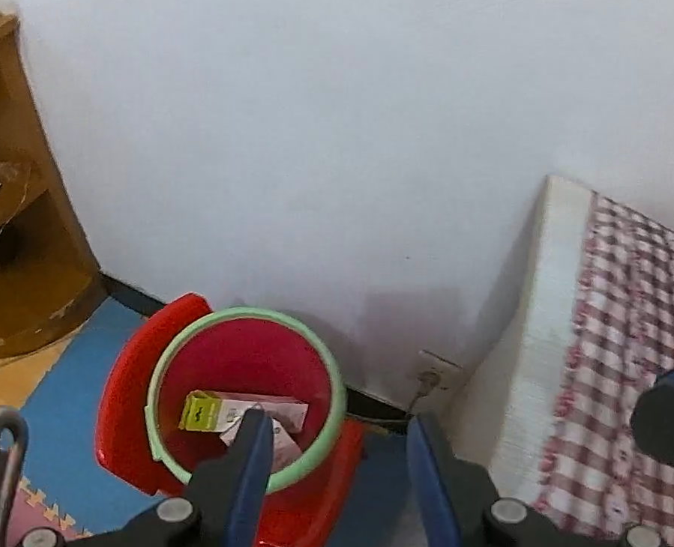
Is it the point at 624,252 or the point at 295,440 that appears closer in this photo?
the point at 624,252

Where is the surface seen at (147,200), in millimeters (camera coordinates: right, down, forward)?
(-335, -133, 761)

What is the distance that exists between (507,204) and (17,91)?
817mm

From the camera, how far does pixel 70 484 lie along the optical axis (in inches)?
33.48

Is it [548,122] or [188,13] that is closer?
[548,122]

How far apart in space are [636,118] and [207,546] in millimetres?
446

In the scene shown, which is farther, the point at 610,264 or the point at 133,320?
the point at 133,320

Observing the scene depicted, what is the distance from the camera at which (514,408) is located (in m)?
0.26

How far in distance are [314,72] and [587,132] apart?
0.28 meters

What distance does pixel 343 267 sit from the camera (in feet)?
2.22

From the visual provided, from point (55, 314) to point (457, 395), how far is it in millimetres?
960

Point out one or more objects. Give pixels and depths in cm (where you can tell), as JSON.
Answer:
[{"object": "pink-and-white carton", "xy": [274, 410]}, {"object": "yellow box", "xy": [202, 413], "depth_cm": 59.2}]

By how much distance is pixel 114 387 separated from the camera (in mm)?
521

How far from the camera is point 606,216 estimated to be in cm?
38.3

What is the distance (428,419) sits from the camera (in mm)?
112

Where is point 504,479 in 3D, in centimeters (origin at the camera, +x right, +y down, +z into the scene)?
(9.6, 11.6, 23.2)

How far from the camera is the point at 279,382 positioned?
2.321 ft

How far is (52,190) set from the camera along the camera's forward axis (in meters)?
0.83
